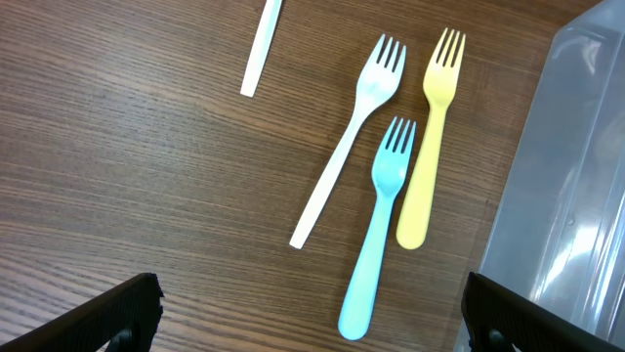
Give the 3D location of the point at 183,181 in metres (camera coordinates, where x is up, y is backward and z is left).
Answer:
(-0.003, -0.215, 0.088)

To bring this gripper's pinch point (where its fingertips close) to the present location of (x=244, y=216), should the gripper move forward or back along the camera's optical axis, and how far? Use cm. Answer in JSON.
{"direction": "forward", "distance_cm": 12.4}

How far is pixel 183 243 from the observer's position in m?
0.21

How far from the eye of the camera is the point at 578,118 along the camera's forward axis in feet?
0.82

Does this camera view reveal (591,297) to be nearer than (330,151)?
No

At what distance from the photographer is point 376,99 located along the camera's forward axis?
0.22 m

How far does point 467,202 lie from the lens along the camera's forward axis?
0.787ft

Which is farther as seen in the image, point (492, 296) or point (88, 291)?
point (88, 291)

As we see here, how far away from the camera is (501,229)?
24.2 cm

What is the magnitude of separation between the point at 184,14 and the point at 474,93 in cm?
22.0

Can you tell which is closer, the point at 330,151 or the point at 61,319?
the point at 61,319

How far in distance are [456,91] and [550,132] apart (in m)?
0.08

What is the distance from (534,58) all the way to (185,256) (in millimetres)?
304

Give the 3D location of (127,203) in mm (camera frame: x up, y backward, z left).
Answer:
(-18, -211, 124)

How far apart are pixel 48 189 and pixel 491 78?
32.5cm

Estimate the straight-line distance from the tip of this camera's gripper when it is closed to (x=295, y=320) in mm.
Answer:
144

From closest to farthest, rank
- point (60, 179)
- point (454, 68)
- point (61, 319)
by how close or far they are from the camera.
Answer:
point (61, 319) → point (60, 179) → point (454, 68)

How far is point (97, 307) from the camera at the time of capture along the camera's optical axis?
70 millimetres

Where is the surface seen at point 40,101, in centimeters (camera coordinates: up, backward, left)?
(4.9, -20.5, 17.8)

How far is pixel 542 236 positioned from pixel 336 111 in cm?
18.8

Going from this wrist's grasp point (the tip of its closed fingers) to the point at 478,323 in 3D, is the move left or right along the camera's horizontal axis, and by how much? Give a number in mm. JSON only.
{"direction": "right", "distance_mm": 46}

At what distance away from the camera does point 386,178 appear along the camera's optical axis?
0.745 feet

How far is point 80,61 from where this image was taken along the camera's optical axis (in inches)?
8.22

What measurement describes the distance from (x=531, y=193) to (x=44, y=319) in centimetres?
35.6

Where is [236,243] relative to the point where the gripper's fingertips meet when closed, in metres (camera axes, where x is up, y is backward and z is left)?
(-0.013, -0.123, 0.051)

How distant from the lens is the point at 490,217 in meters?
0.24

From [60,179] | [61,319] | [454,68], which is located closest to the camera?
[61,319]
